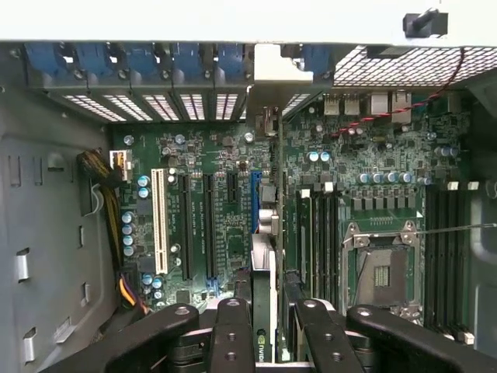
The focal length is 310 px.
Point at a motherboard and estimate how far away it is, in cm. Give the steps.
Location: (359, 186)
Edge pixels: (121, 205), (438, 213)
Size in the image = sqrt((438 - 121)^2 + (213 - 205)^2) = 317 px
Real size ≈ 28.8 cm
Distance = focal length * real size / size in the image = 310 * 28.8 / 317 = 28.2 cm
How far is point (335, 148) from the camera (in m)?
0.274
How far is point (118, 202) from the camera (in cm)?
25.5
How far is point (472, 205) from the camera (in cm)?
29.1
